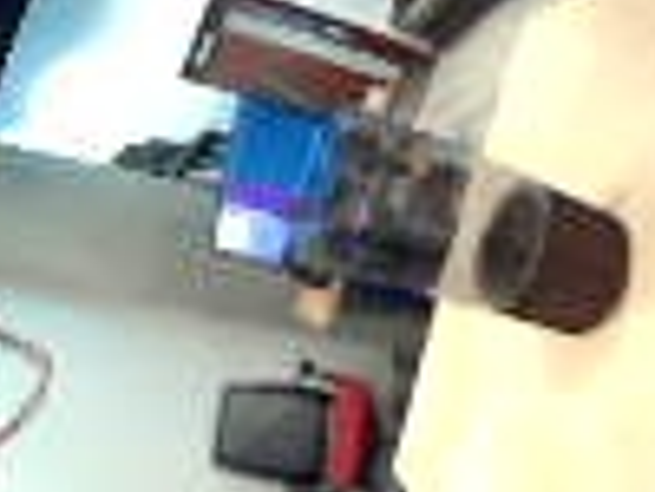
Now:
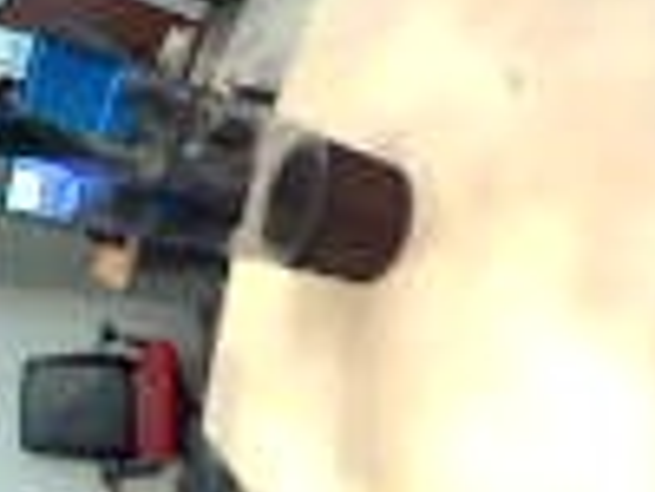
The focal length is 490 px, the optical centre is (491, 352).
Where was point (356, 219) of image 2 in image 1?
[574, 269]
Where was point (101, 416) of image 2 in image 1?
[293, 441]
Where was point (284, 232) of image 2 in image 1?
[499, 281]
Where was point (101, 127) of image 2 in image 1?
[304, 178]
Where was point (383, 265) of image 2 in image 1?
[600, 317]
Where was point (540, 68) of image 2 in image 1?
out of view
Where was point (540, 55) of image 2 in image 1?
out of view
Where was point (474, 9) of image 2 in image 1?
out of view
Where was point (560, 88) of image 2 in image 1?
out of view
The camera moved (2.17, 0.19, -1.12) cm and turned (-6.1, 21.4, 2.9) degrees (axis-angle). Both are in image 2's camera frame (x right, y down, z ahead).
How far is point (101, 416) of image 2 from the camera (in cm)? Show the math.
Same point in image 1: (293, 441)
Lens distortion: too large to triangulate
Estimated depth: about 176.8 cm
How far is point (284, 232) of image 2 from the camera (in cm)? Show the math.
Same point in image 1: (499, 281)
Lens distortion: too large to triangulate
Estimated depth: about 34.4 cm
